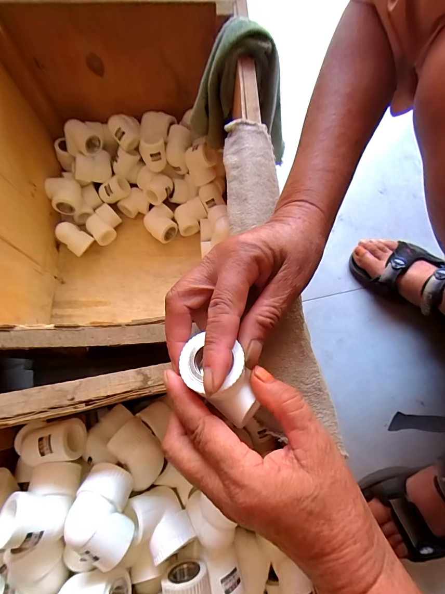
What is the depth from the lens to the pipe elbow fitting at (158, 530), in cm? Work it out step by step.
Opposite edges: (139, 494), (174, 554)
Physical size across the view ~ 6.3 cm
Size in pixels = sqrt((174 - 139)**2 + (554 - 494)**2) = 69 px
Focal length ~ 300 px
Distance from the camera = focal length * physical size / size in pixels = 300 * 6.3 / 69 = 27.4 cm
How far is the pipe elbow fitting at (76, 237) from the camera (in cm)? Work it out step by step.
Opposite edges: (57, 224), (87, 249)
Physical size across the view ~ 6.6 cm
Size in pixels = sqrt((87 - 57)**2 + (249 - 224)**2) = 39 px
Distance from the camera = focal length * physical size / size in pixels = 300 * 6.6 / 39 = 50.8 cm
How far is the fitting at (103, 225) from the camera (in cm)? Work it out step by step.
Opposite edges: (92, 213), (115, 239)
Physical size across the view ~ 5.9 cm
Size in pixels = sqrt((115 - 92)**2 + (239 - 213)**2) = 35 px
Distance from the camera = focal length * physical size / size in pixels = 300 * 5.9 / 35 = 50.6 cm
